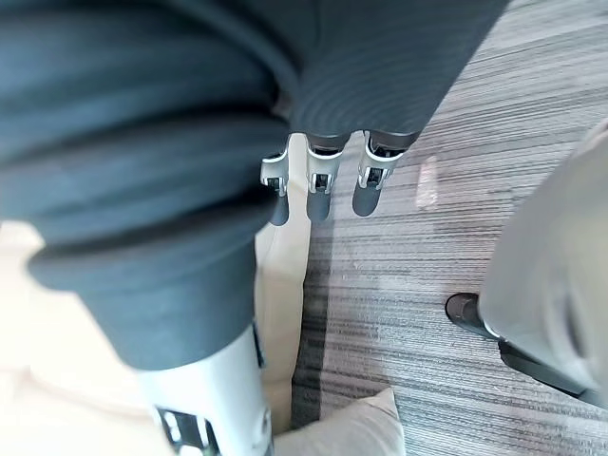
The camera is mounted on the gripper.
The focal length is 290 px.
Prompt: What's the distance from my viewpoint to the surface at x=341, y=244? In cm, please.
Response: 62.5

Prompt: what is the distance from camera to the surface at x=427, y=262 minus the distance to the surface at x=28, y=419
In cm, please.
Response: 22.1

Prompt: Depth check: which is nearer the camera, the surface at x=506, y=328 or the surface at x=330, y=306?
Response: surface at x=506, y=328

